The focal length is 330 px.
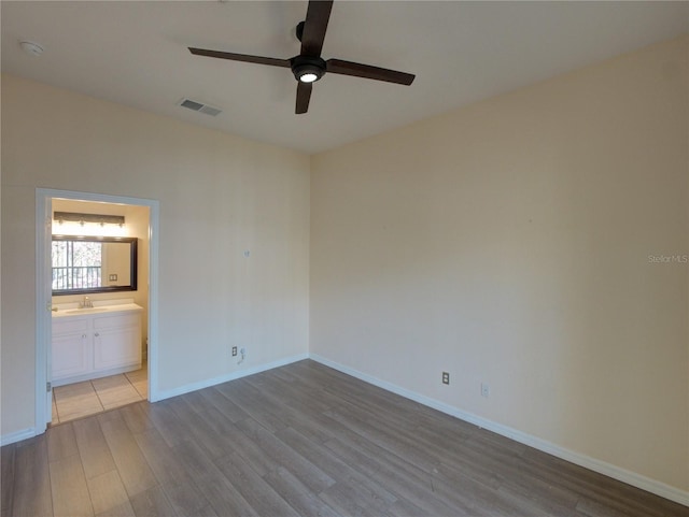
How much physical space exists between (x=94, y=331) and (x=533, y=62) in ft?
17.3

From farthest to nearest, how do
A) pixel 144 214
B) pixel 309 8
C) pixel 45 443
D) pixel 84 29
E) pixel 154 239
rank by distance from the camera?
pixel 144 214, pixel 154 239, pixel 45 443, pixel 84 29, pixel 309 8

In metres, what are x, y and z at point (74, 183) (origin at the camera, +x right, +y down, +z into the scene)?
(-2.44, -0.68, 2.96)

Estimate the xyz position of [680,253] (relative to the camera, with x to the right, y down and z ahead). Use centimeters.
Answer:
(218, -3, 212)

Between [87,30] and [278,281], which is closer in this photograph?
[87,30]

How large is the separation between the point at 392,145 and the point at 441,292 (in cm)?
178

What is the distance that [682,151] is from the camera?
2111 mm

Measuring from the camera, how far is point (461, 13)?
1.93 m

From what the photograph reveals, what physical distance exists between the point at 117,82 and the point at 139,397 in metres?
3.13

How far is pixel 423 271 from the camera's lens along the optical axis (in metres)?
3.50

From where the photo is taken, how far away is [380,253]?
12.9 ft

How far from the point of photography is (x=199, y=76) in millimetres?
2660

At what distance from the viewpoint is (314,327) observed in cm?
485

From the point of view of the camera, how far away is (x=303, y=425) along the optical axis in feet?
10.0

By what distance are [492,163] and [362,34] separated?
161 centimetres

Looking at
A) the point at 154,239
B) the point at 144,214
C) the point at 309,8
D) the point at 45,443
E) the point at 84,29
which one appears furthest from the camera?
the point at 144,214

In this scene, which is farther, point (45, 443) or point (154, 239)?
point (154, 239)

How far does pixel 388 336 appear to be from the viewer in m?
3.85

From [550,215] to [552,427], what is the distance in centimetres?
171

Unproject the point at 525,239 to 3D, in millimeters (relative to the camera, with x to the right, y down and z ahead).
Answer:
(1546, -165, 2787)

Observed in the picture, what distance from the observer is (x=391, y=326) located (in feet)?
12.5

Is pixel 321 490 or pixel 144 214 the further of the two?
pixel 144 214

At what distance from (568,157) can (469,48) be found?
114 cm
